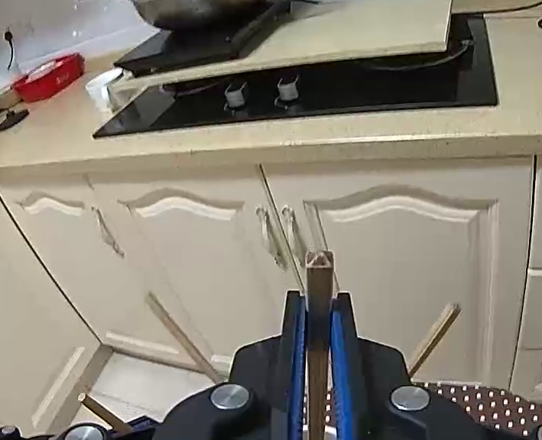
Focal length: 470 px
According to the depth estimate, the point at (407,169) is sixty-three centimetres from the camera.
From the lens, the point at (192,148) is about seventy-three centimetres away.
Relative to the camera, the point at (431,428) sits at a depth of seven centimetres.
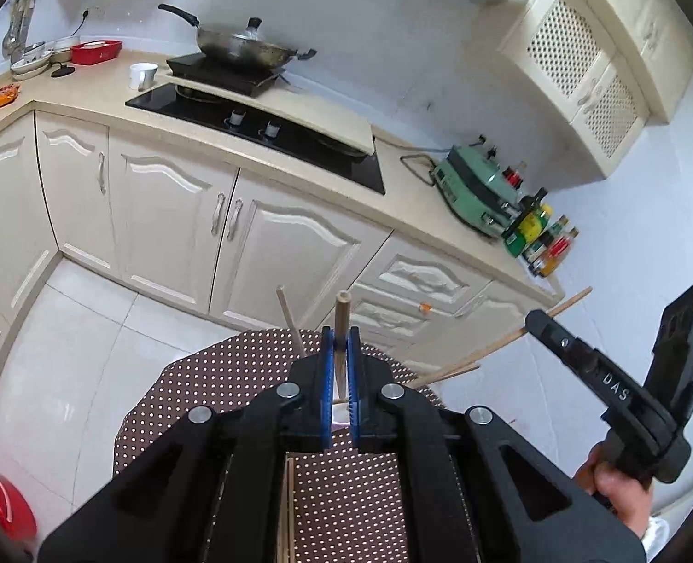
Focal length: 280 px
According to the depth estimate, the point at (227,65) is fifty-six centimetres from the camera.
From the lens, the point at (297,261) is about seventy-eight centimetres away.
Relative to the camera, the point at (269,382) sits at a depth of thirty-seven centimetres.
